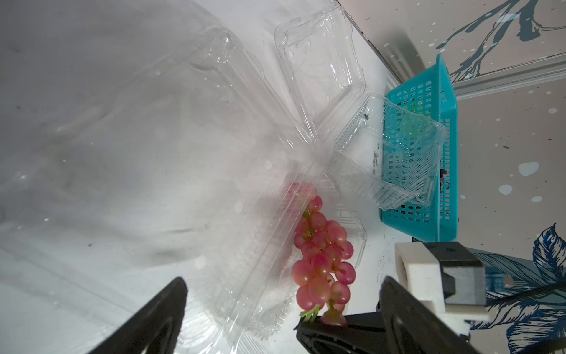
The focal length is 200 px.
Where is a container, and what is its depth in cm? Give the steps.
Pixel: (345, 116)
Edge pixels: (280, 25), (431, 201)
Size in the image = √((431 - 280)² + (201 - 25)²) = 232 px
Physical size ≈ 35.3 cm
Distance = focal length · physical size / size in the image = 200 · 35.3 / 232 = 30.4 cm
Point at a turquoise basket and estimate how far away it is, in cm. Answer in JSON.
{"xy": [425, 95], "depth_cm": 37.8}
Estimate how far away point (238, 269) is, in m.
0.191
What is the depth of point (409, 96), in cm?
40.7
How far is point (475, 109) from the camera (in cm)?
56.7
